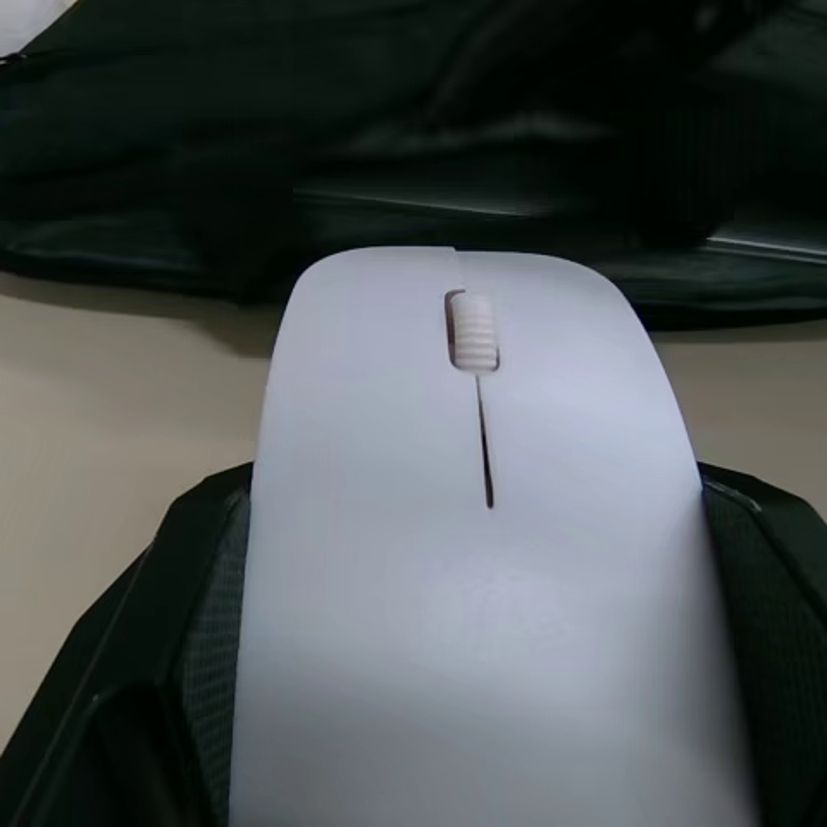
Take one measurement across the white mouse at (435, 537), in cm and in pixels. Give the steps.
Real size ≈ 5.2 cm
Edges: (250, 537), (707, 537)
Apparent size = 707 - 250 = 457 px
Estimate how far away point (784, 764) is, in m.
0.06
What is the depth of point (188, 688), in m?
0.06
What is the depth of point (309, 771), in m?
0.06
